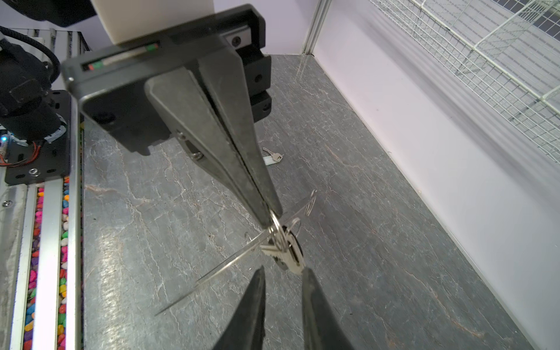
**Question:** If an editor dragged the two together until they overlapped, respecting occlusion by depth, which of the black tag located at [297, 247] or the white-tagged key located at [275, 157] would get covered?
**Answer:** the white-tagged key

**Question:** Of the statements the black tag located at [297, 247] is nearer or the white-tagged key located at [275, 157] is nearer, regarding closeness to the lens, which one is an error?
**Answer:** the white-tagged key is nearer

